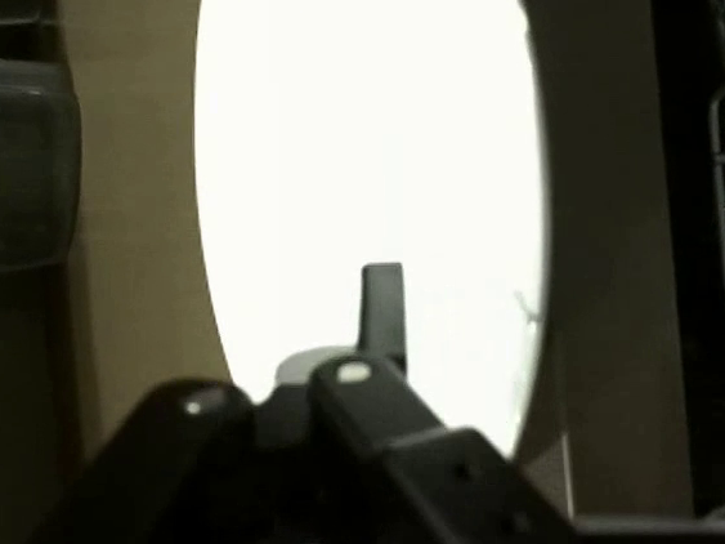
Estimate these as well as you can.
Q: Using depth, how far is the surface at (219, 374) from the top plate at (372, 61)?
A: That's roughly 21.8 cm.
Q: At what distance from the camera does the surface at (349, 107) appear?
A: 26.4 cm from the camera.
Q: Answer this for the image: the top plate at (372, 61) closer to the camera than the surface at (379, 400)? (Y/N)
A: N
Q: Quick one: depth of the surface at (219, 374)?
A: It's roughly 43.1 cm from the lens.
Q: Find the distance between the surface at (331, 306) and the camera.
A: I'd estimate 28.1 cm.
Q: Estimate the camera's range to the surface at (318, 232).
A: It's roughly 28.6 cm from the lens.
